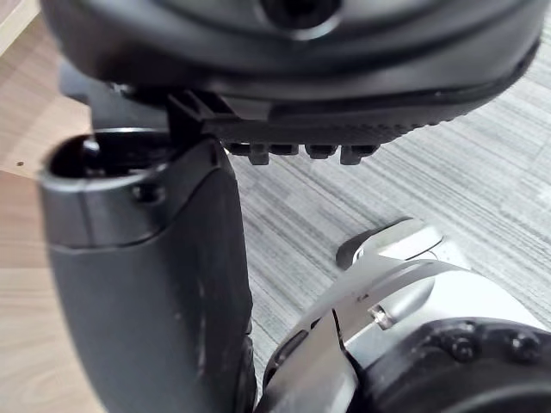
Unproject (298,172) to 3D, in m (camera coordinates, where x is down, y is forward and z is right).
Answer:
(-0.095, 0.657, 0.045)

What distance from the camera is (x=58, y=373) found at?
36.9 cm

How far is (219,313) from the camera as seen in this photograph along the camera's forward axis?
0.06 meters

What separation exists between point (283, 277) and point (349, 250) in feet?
0.54

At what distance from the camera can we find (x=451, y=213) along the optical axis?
1.816 ft

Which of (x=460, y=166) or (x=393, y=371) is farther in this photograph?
(x=460, y=166)

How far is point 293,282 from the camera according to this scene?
0.60 metres

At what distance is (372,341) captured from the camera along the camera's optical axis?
3.22 inches

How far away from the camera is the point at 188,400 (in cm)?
6.1

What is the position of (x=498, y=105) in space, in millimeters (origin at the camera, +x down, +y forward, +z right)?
(-235, 580, 488)

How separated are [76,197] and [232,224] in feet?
0.11

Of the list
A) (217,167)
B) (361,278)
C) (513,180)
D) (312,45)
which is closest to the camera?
(312,45)

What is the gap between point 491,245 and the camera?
52.3 centimetres

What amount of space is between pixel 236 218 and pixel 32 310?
52.4 centimetres

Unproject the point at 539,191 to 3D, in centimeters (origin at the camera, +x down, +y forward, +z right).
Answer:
(-3.8, 52.5, 52.8)

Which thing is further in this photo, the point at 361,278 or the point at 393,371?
the point at 361,278

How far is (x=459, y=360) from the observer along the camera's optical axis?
0.07m

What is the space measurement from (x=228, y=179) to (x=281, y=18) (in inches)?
1.55

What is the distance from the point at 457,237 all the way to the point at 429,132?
0.24 meters

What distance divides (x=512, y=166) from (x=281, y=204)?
0.51m

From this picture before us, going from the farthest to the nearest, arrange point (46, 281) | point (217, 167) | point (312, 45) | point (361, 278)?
point (46, 281) > point (361, 278) > point (217, 167) > point (312, 45)

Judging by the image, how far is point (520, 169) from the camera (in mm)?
541

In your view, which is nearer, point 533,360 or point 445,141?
point 533,360
